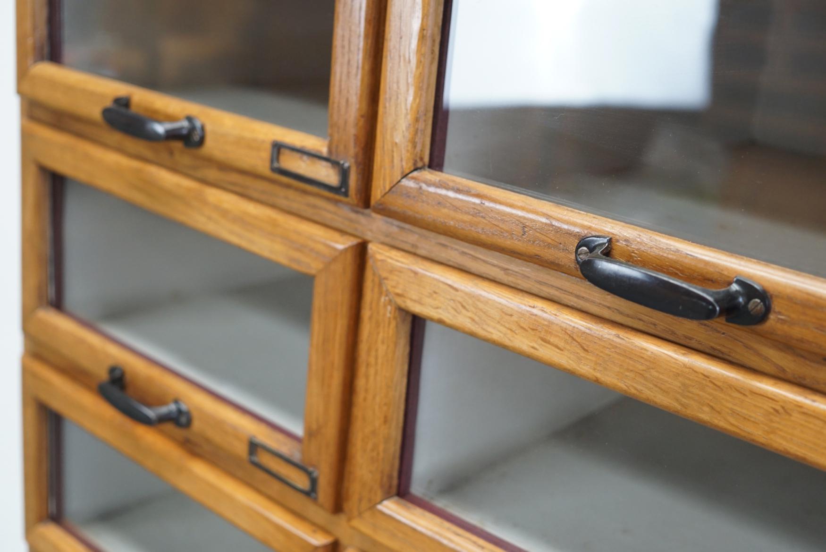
the wooden drawer front at (x=198, y=314)-the dark metal hardware at (x=670, y=288) closer to camera: The dark metal hardware.
the glass panel at (x=190, y=301) depth estimate: 88.2 cm.
farther object (pixel (x=476, y=472) | pixel (x=117, y=261)): Pixel (x=117, y=261).
point-to-point distance the glass panel at (x=190, y=301)–the wooden drawer front at (x=198, y=314): 1.1 cm.
true distance the dark metal hardware at (x=670, y=288) to pixel (x=185, y=86): 36.2 cm.
distance pixel (x=476, y=472) to pixel (x=264, y=299): 17.8 cm.
